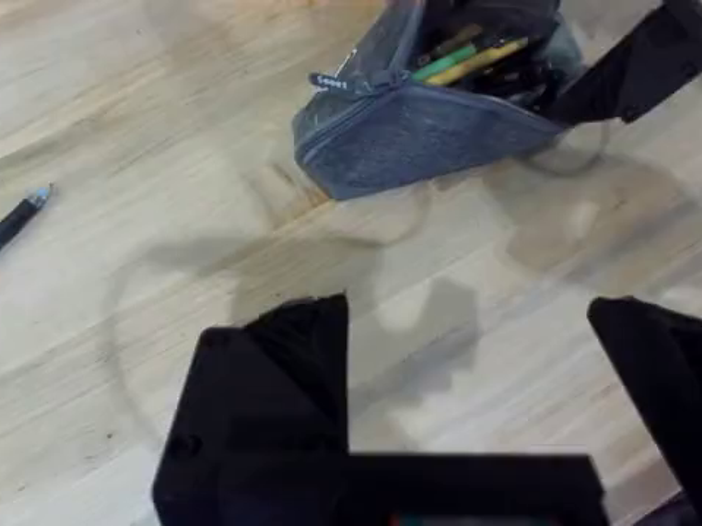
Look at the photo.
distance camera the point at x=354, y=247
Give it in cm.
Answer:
41.7 centimeters
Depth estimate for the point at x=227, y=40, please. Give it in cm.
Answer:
40.9 centimeters
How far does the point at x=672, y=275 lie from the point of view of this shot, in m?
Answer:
0.460 meters
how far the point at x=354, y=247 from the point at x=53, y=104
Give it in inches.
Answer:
9.6 inches
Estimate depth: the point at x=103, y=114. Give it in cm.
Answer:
39.2 centimeters
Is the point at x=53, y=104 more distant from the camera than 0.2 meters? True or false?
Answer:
True
